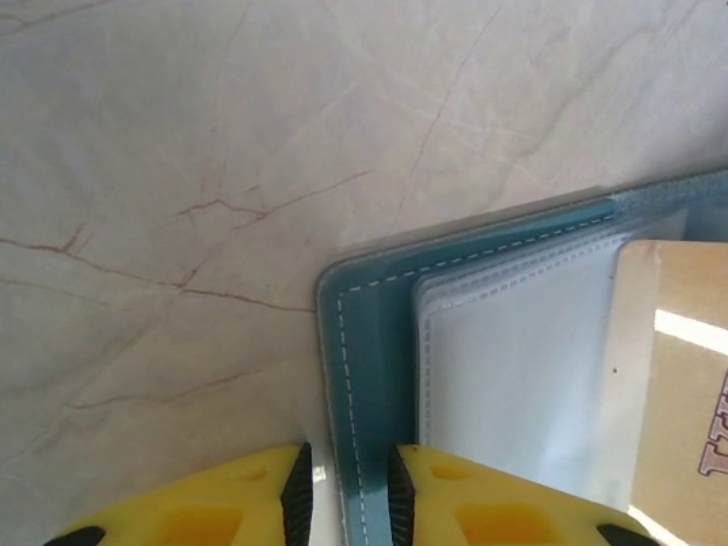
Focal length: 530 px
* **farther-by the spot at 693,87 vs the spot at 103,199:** 4 cm
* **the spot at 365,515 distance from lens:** 10 cm
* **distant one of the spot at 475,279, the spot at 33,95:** the spot at 475,279
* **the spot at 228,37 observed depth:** 6 cm
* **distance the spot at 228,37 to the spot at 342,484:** 7 cm
